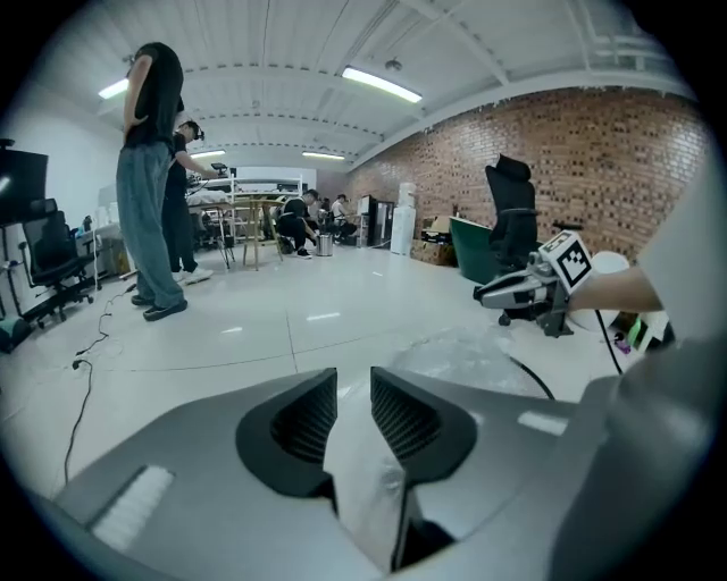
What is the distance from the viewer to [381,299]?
108.5 cm

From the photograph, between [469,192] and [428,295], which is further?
[469,192]

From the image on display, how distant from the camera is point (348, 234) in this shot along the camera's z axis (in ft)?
13.435

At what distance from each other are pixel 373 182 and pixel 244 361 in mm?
4748

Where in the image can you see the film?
[366,482]

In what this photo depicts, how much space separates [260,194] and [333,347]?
492.5 cm

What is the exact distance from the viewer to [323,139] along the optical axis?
357.3cm

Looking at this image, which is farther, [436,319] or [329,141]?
[329,141]

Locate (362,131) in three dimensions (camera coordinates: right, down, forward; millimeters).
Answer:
(113, -3780, 3253)

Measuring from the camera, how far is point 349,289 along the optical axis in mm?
1219

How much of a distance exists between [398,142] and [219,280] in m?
4.123

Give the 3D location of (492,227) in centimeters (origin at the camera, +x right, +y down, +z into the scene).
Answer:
(173.6, -79.4, 182.5)

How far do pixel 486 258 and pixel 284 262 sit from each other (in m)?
2.247

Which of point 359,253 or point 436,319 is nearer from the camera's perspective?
point 436,319

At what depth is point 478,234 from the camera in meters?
1.462

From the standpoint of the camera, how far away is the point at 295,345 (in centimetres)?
62.2

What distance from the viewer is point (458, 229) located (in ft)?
5.470

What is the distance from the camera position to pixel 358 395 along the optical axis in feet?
1.428
